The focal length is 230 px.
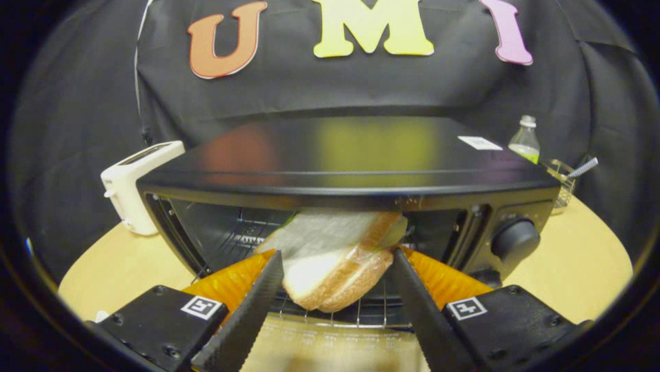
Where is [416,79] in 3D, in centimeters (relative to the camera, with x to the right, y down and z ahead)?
(22.6, -31.7, 49.8)

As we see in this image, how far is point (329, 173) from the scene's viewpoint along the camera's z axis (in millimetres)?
128

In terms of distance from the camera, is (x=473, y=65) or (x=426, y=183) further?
(x=473, y=65)

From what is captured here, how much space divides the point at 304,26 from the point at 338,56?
6.14 inches

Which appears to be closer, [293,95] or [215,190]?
[215,190]

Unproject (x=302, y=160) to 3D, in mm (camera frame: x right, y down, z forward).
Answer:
(-19, -20, 153)

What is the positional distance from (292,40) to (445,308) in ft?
2.263

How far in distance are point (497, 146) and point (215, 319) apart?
0.742ft

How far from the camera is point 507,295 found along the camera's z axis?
6.1 centimetres

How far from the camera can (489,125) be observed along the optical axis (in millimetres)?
517

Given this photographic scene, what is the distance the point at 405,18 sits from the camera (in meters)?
0.434

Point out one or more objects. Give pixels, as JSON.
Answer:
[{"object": "table", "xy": [583, 260]}]

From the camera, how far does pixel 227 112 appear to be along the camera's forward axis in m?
0.596

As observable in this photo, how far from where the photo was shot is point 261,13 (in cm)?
46.2

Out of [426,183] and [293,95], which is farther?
[293,95]

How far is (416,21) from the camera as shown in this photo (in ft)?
1.411

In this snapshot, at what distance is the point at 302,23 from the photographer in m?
0.475

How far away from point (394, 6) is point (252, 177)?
0.686 m
